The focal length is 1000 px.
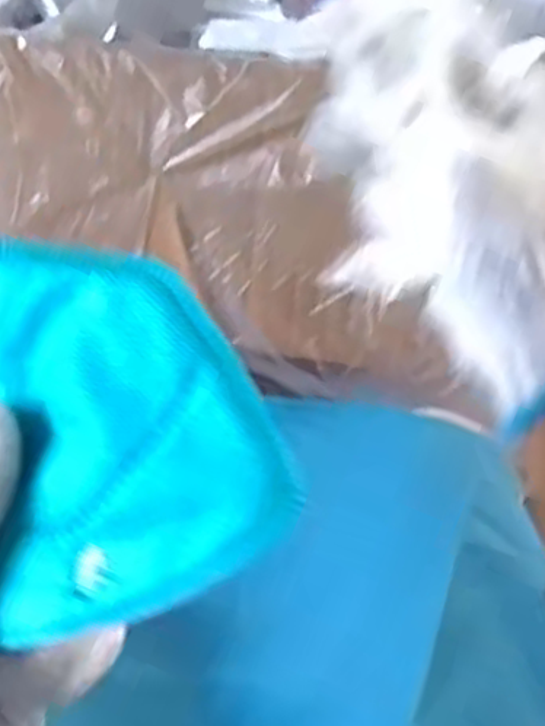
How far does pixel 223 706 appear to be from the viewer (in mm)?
539

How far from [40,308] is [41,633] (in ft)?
0.275

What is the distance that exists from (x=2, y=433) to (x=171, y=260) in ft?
1.319

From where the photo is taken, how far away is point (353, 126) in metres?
0.360

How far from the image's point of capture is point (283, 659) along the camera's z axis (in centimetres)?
54.6

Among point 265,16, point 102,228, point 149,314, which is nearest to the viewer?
point 149,314

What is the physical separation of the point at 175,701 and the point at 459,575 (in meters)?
0.162

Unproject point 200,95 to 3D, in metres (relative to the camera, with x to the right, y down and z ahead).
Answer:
(-0.043, -0.160, 0.597)

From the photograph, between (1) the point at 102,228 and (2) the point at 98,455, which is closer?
(2) the point at 98,455

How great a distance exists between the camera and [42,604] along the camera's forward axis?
25.5 centimetres

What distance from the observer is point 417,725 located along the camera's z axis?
49.2 cm

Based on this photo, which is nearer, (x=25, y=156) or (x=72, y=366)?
(x=72, y=366)

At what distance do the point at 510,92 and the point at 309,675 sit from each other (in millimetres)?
330

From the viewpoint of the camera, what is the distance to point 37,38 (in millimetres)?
604

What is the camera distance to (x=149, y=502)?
249 millimetres

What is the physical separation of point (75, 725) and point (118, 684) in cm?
2.8

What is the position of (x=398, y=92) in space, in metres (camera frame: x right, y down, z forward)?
(0.043, -0.093, 0.343)

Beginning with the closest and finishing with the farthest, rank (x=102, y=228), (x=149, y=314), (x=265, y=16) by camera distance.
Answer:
(x=149, y=314), (x=265, y=16), (x=102, y=228)

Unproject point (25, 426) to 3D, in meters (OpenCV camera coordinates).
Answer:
(-0.065, 0.017, 0.265)

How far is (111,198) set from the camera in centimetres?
64.1

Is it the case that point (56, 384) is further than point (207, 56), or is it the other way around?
point (207, 56)

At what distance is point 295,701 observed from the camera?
1.749 ft

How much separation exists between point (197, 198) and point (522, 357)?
340 millimetres
